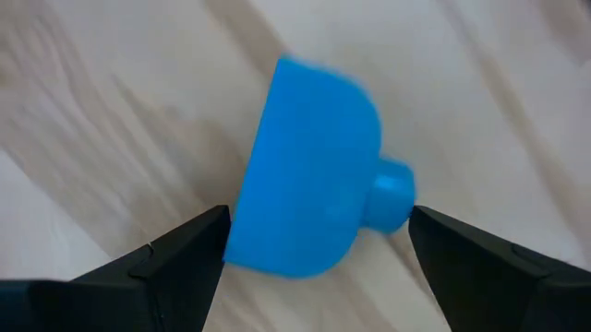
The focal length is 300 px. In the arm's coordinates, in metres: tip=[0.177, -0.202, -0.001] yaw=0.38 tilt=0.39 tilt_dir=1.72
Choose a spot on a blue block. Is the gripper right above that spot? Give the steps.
Blue block: at (310, 171)
Where the gripper would land: (325, 220)
Error right in the image ≈ -0.008 m
Error up in the image ≈ 0.017 m
Image right, in the arm's axes = (cos(yaw), sin(yaw)) = (cos(0.38), sin(0.38)) = (0.929, 0.371)
Image up, in the arm's axes = (-sin(yaw), cos(yaw)) = (-0.371, 0.929)
Move = error right · image right + error up · image up = -0.008 · (0.929, 0.371) + 0.017 · (-0.371, 0.929) = (-0.014, 0.013) m
Target = tip + move = (0.177, -0.202) + (-0.014, 0.013) = (0.163, -0.189) m
Length of the move = √((-0.014)² + 0.013²) = 0.019 m
Lined up (within 0.02 m)? 0.019 < 0.02, so yes
